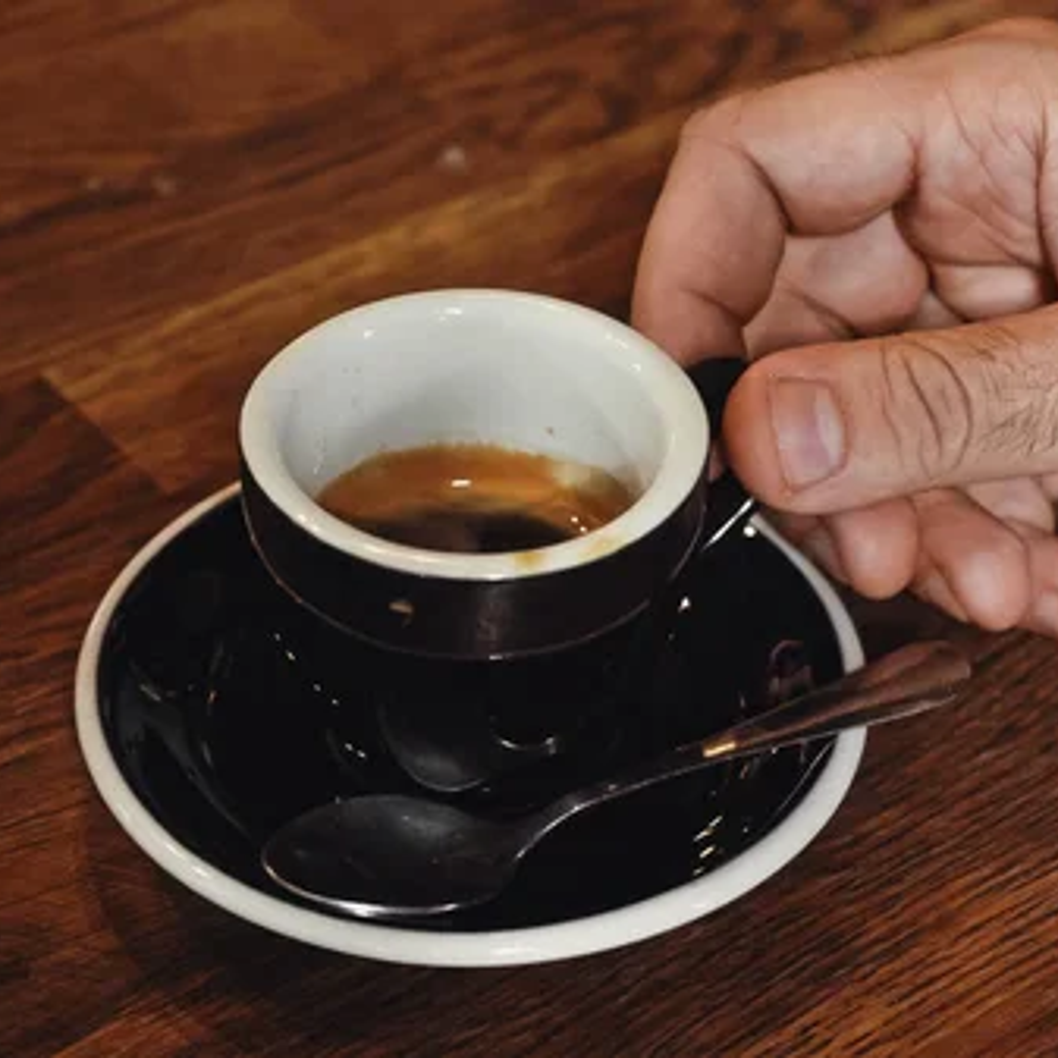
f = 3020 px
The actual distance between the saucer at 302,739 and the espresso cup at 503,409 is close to 2.4 in.
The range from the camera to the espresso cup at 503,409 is 18.3 in.
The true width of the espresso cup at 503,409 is 2.9 in.
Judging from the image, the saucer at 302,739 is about 4.4 in long.
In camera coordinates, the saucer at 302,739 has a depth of 17.4 in.
